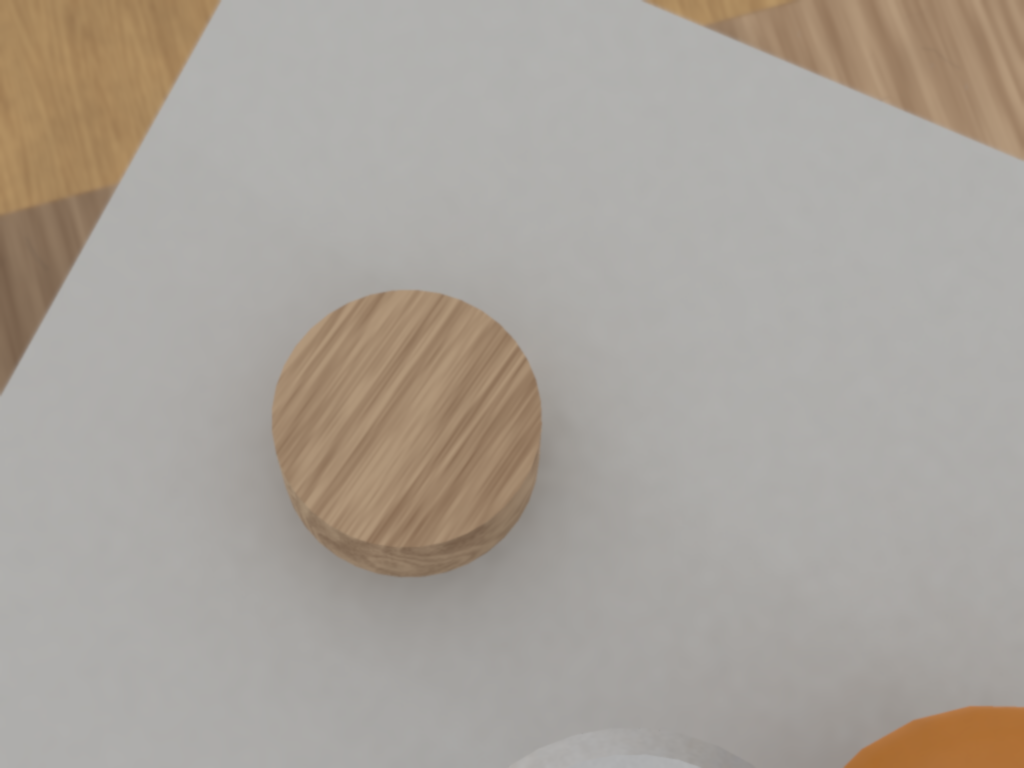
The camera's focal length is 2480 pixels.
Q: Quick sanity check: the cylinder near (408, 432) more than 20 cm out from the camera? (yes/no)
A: yes
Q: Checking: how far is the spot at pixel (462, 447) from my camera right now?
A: Approximately 43.4 cm.
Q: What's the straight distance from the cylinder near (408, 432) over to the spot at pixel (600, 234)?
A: About 6.2 cm apart.
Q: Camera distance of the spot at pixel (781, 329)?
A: Somewhere near 46.4 cm.
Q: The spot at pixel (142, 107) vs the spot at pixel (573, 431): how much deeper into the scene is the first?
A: by 158.4 cm
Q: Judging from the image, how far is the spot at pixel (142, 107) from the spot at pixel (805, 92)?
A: 161.2 cm
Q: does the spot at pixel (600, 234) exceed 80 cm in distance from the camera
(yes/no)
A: no
